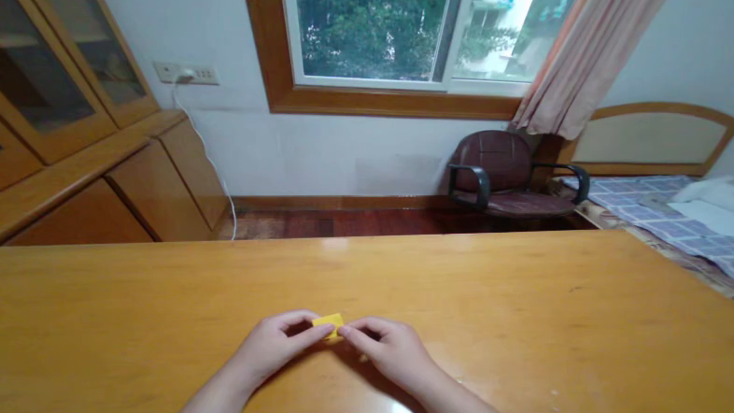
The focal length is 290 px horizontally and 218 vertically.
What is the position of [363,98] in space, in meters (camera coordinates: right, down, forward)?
(-0.013, -0.672, 1.602)

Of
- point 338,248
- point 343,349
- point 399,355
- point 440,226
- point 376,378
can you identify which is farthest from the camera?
point 440,226

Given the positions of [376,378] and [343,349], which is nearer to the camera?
[376,378]

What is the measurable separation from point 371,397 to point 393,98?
1.643 m

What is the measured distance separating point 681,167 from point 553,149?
83.1 centimetres

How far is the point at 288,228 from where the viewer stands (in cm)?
179.5

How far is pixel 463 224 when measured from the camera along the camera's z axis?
6.274 feet

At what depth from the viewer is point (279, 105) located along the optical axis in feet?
5.199

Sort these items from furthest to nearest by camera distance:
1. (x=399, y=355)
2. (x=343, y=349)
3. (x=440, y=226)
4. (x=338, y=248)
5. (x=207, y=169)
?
(x=440, y=226) → (x=207, y=169) → (x=338, y=248) → (x=343, y=349) → (x=399, y=355)

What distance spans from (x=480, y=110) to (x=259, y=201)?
1424 millimetres

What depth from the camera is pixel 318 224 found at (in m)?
1.830

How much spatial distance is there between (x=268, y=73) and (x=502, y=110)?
3.844 feet

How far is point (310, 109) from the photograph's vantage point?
161.7 cm

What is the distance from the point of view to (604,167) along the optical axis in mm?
1806

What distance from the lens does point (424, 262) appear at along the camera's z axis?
535 millimetres

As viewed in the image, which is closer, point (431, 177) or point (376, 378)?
point (376, 378)

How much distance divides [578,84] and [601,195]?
2.295ft

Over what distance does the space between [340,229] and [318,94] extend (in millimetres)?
904

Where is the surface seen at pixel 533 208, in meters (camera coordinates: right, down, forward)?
(0.758, 0.017, 1.338)

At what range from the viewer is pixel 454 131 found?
1.746 metres

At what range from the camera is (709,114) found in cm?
161.3

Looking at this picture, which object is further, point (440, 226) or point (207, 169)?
point (440, 226)

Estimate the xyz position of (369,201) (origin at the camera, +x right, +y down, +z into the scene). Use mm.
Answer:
(17, -34, 1993)
